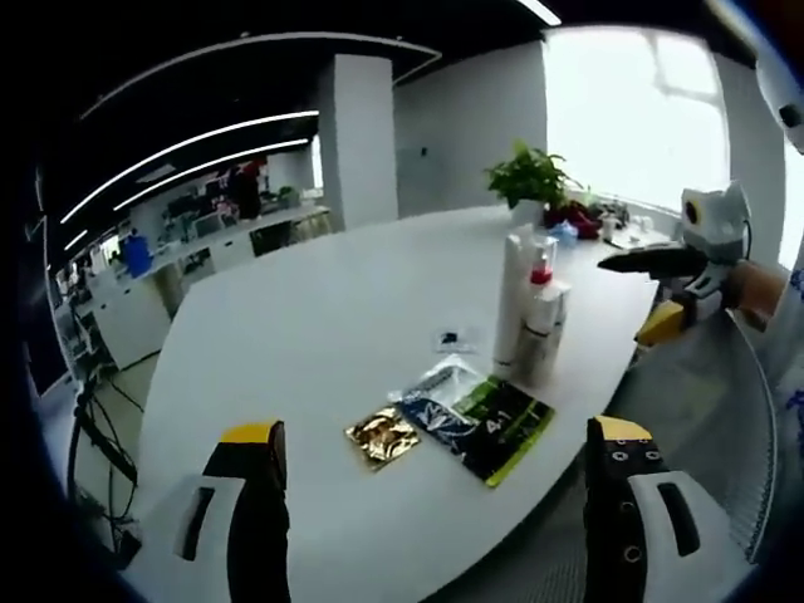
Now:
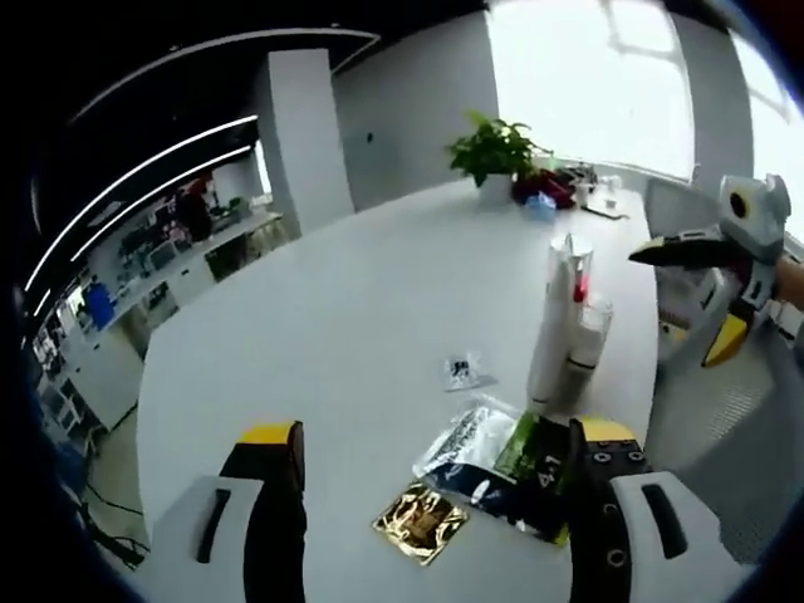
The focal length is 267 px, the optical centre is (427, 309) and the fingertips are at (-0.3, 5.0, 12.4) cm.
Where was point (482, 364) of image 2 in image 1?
[469, 337]
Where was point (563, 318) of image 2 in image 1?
[515, 290]
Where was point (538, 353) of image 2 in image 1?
[500, 317]
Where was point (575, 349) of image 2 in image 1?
[529, 318]
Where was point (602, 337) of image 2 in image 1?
[555, 310]
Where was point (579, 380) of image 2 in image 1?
[534, 346]
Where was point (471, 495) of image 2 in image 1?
[428, 424]
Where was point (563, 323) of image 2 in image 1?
[515, 294]
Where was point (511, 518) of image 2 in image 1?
[458, 449]
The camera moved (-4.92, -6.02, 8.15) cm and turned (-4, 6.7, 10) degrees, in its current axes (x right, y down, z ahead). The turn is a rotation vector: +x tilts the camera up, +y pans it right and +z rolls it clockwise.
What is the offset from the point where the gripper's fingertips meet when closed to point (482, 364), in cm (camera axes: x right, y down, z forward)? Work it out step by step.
Match in image 1: (469, 337)
Lens distortion: small
Corrected for the turn = (469, 337) rotated by (4, -6.7, -10) degrees = (440, 313)
Shift in y = 313 - 364 = -51 px
Pixels from centre = 313 - 309 = 4 px
Depth = (focal length * move down - pixels from centre * move ahead) / shift = (267 * (-6.02) - 4 * 8.15) / (-51) = (-1607.34 - 32.6) / (-51) = -1639.94 / (-51) = 32.2 cm
Right of the camera ~ 6.9 cm
Down from the camera ~ 6.9 cm
From the fingertips = (right, down, depth) - fingertips = (6.9, 6.9, 32.2) - (-0.3, 5.0, 12.4) = (7.2, 1.9, 19.8) cm
Between the fingers? no
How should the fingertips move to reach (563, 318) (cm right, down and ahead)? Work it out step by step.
Match in image 1: (515, 290)
Lens distortion: too large to triangulate
Depth ~ 16.9 cm
Right of the camera ~ 9.5 cm
Down from the camera ~ 0.6 cm
From the fingertips = (right, down, depth) - fingertips = (9.5, 0.6, 16.9) - (-0.3, 5.0, 12.4) = (9.8, -4.4, 4.5) cm
Between the fingers? no
